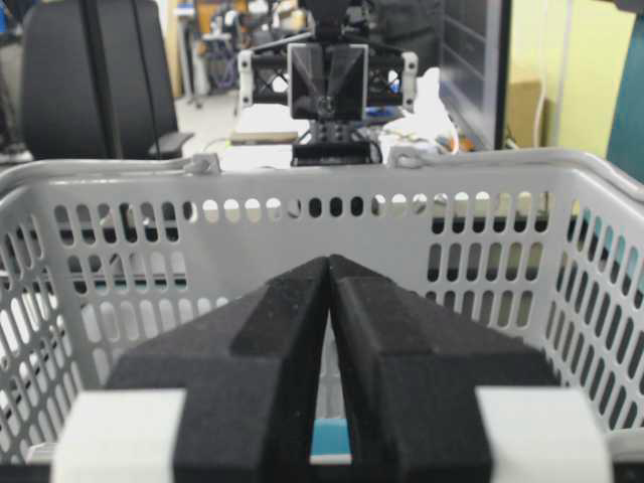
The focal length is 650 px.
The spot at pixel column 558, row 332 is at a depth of 48 cm.
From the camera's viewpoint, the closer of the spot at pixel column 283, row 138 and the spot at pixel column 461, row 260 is the spot at pixel column 461, row 260.
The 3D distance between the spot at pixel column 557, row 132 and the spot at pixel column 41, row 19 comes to 171 cm.
